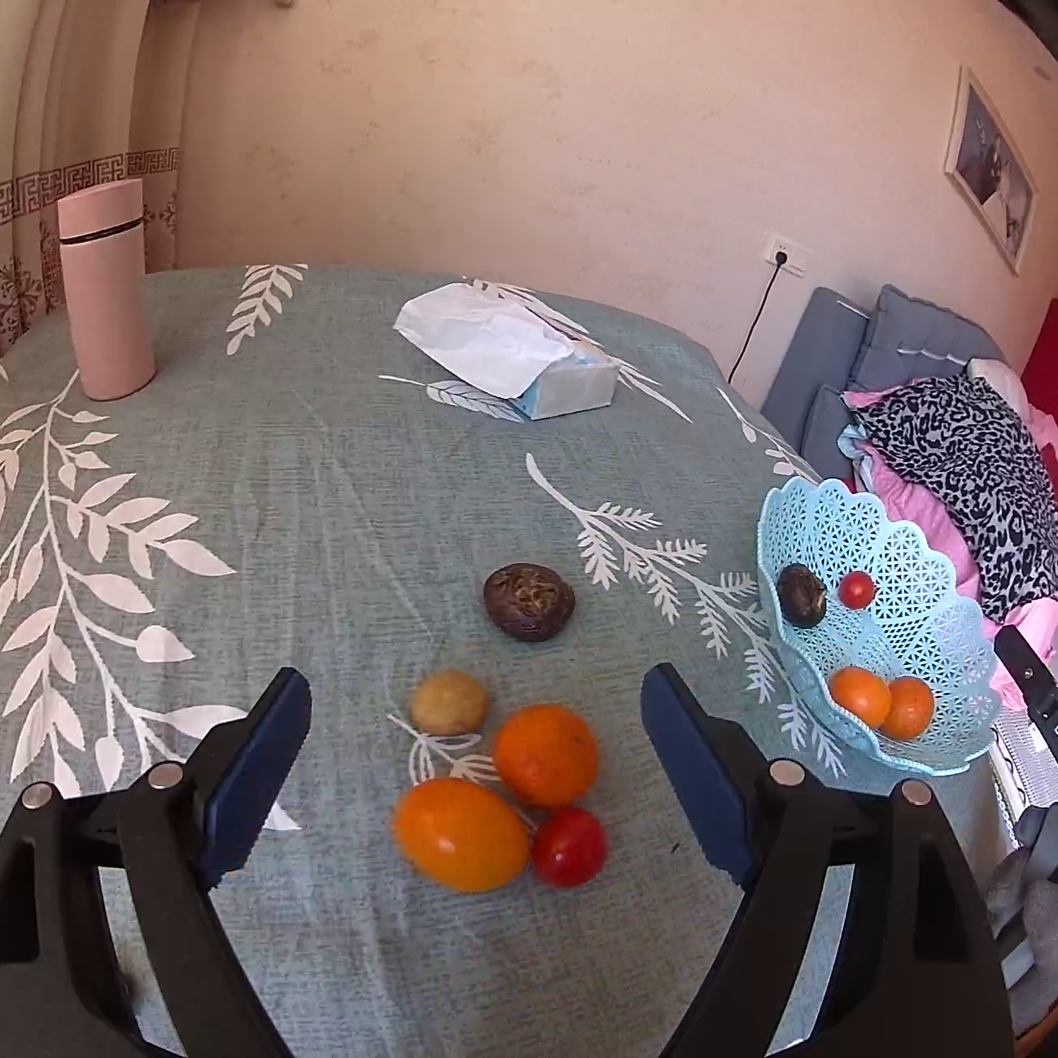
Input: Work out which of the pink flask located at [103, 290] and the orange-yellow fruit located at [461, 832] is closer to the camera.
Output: The orange-yellow fruit
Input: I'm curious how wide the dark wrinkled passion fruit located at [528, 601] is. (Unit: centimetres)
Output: Around 3.9 centimetres
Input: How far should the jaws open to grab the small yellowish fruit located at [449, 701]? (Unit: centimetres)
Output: Around 3.1 centimetres
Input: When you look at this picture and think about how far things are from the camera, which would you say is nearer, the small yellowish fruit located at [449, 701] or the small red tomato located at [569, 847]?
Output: The small red tomato
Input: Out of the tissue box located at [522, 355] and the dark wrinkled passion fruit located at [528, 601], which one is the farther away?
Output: The tissue box
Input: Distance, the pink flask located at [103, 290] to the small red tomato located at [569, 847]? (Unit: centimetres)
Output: Around 40.1 centimetres
